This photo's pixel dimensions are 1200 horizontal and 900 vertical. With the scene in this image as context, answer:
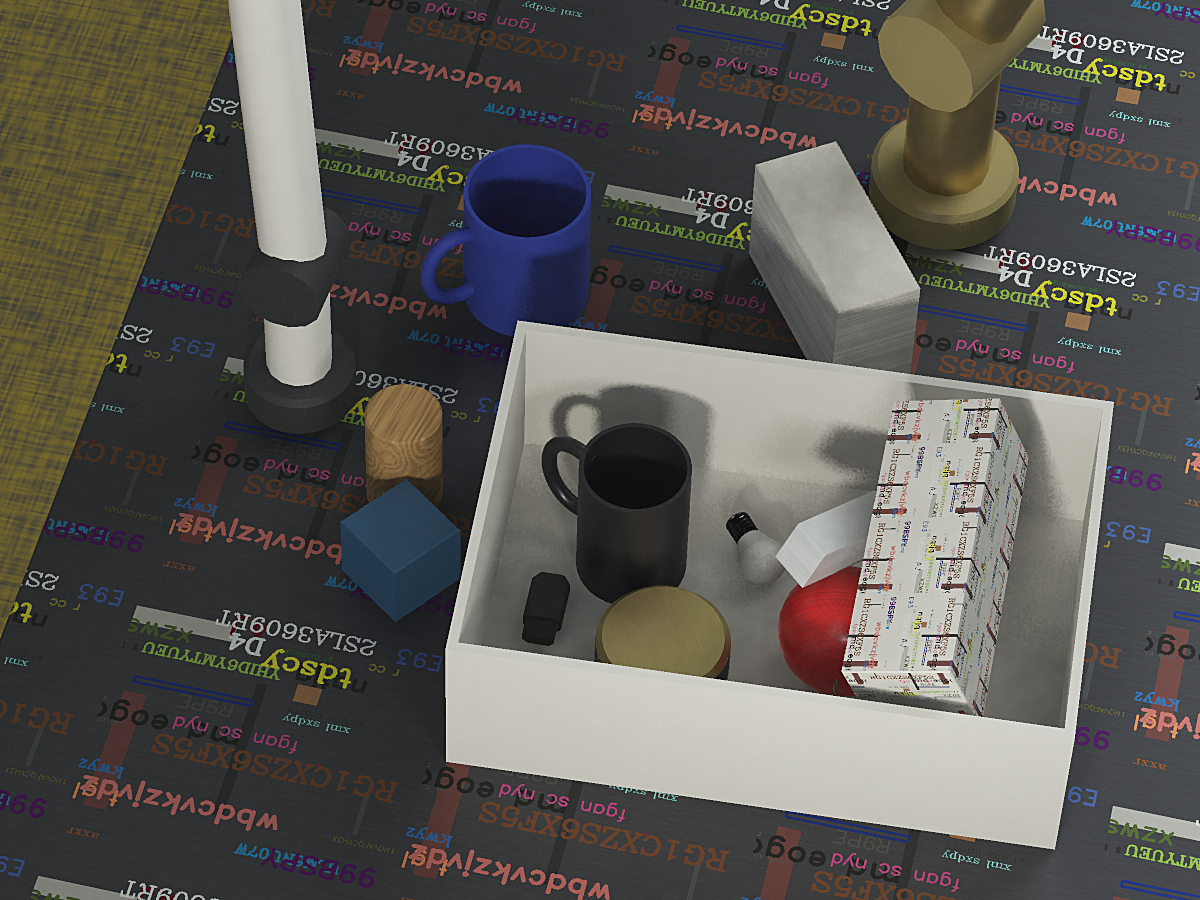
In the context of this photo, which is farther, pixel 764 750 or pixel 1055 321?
pixel 1055 321

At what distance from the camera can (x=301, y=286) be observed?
9.736 ft

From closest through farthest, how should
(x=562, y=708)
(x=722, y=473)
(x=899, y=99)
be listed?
(x=562, y=708)
(x=722, y=473)
(x=899, y=99)

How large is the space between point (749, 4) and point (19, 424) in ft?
3.833

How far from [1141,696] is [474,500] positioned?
44.8cm

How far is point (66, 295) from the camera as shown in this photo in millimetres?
4364

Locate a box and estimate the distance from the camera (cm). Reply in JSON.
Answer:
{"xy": [937, 556], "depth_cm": 285.0}

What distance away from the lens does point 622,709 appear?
2.856 m

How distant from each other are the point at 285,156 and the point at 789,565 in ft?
1.309

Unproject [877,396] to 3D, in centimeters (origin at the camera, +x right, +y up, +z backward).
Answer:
(17.6, 3.4, -298.6)

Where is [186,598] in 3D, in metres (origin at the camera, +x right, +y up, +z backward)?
(-0.263, -0.095, -3.003)

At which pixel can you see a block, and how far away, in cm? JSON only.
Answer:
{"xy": [828, 541], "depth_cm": 289.3}

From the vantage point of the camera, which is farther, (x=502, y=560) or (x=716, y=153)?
(x=716, y=153)

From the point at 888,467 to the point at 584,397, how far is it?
0.772 feet

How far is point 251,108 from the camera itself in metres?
2.864

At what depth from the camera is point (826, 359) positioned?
3.092 m

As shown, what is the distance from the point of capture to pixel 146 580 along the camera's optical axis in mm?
3011

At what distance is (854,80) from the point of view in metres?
3.289

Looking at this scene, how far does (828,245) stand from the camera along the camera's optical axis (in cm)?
307.4
